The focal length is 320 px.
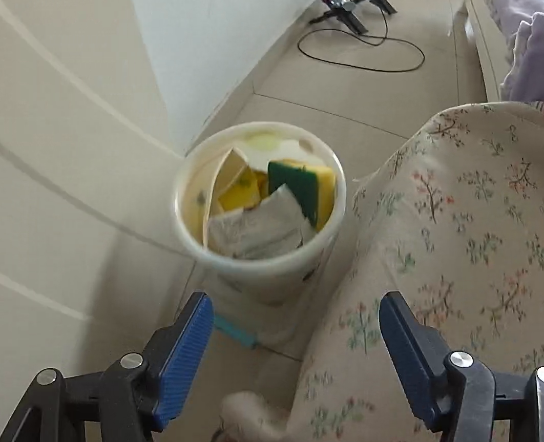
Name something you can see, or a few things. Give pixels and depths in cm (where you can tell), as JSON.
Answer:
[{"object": "yellow-green sponge", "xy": [307, 184], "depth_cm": 32.3}, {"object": "black cable", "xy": [358, 51]}, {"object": "white trash bin", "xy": [256, 266], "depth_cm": 29.2}]

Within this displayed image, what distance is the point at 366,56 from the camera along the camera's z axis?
939 mm

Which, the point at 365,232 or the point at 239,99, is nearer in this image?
the point at 365,232

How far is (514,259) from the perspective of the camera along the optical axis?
27.1 centimetres

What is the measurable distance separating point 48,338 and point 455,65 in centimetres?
134.9

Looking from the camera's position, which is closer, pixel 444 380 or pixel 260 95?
pixel 444 380

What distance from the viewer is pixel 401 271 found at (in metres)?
0.273

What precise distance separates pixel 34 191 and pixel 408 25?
1.407 metres

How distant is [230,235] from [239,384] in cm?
33.1

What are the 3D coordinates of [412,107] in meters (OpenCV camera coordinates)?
(0.411, -0.337, 0.824)

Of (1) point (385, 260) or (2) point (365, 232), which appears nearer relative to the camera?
(1) point (385, 260)

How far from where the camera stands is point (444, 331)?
0.806ft

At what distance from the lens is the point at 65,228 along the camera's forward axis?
262 mm

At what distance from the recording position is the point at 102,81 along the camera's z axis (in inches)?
10.02

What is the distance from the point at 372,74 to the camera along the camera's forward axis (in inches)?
35.16

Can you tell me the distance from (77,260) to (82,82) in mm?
178

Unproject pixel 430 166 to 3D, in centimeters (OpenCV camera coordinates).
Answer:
(17.9, -6.2, 32.3)

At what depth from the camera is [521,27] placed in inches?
10.30
